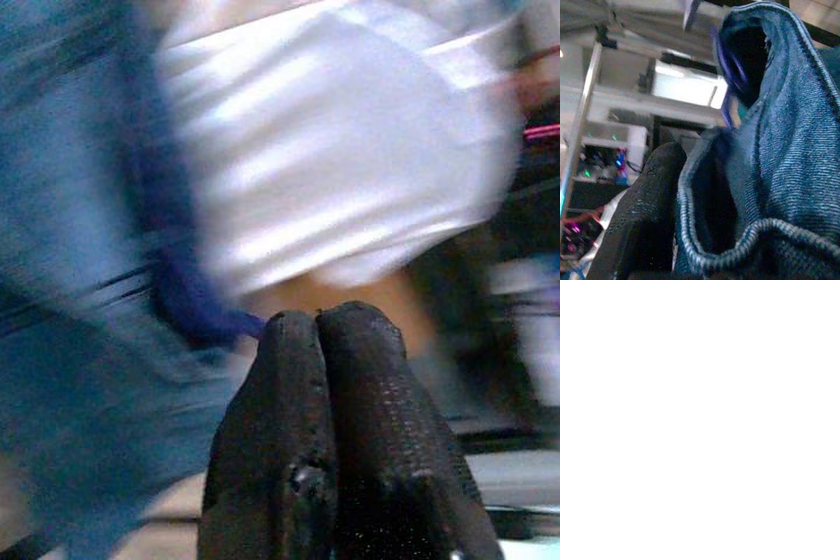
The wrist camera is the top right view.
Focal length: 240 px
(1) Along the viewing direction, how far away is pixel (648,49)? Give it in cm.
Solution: 65.1 cm or so.
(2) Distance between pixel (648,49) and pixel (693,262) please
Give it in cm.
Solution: Roughly 67.2 cm.
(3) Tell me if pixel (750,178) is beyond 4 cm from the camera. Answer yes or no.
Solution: yes
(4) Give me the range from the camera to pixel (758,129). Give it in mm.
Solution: I'd estimate 84 mm.
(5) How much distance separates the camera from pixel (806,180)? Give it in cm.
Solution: About 6.0 cm.
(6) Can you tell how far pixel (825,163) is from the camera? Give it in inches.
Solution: 2.4 in or so.
